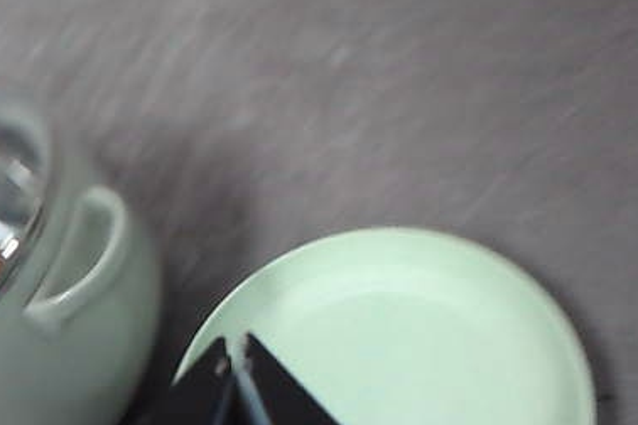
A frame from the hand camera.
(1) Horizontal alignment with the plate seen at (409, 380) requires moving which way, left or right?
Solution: right
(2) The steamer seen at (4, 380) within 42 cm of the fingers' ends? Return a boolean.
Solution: true
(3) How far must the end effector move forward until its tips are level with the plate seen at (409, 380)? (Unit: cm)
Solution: 20.6
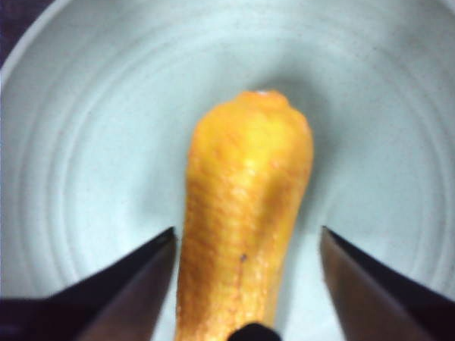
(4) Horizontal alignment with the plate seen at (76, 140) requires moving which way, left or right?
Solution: left
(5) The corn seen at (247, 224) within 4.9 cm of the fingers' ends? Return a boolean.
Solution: true
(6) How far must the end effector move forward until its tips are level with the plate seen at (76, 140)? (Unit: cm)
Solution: 1.6
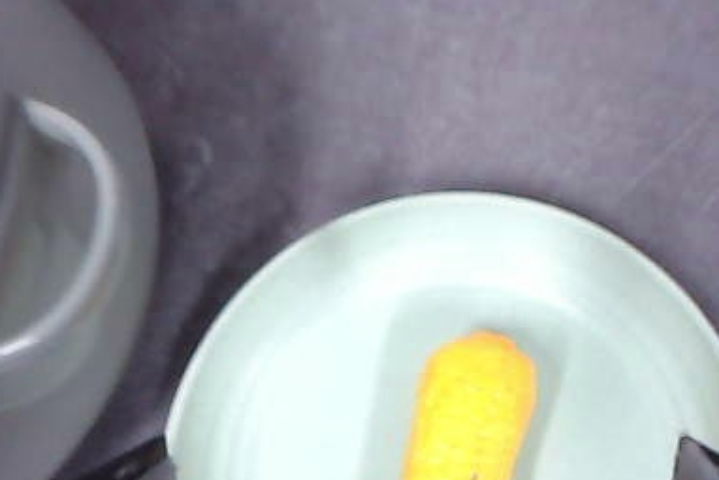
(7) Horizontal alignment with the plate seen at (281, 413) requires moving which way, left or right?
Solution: left
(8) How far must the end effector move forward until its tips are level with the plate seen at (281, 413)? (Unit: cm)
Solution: 16.2
